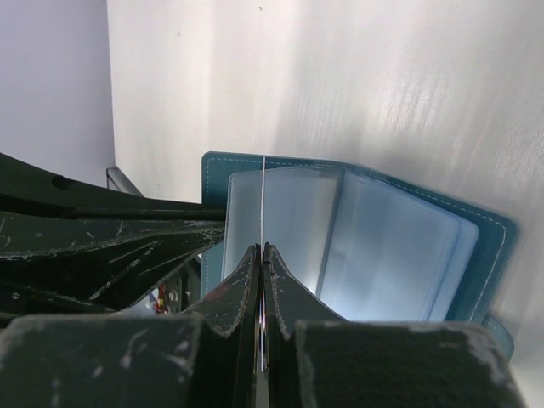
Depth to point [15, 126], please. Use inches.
22.3 inches
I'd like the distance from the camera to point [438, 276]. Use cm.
14.6 centimeters
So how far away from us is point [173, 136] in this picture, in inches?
14.8 inches
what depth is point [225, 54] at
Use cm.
26.4 centimeters
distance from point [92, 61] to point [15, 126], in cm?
17.2 centimeters
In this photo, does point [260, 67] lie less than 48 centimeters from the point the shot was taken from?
yes
